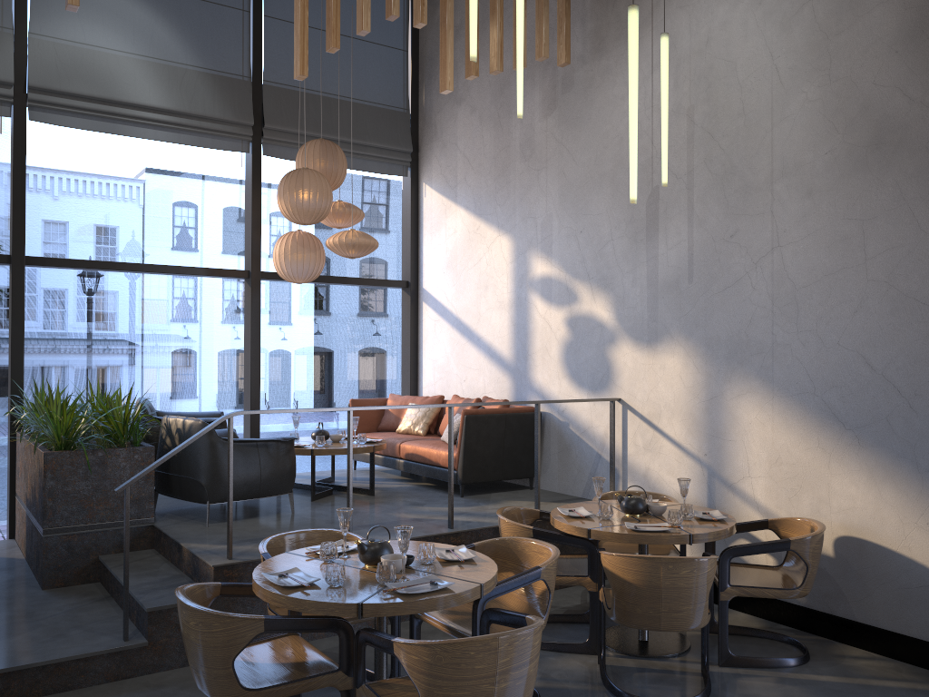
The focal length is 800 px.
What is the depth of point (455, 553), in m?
3.812
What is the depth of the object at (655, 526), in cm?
447.1
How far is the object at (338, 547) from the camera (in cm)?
393.4
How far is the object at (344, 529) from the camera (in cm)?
383.3
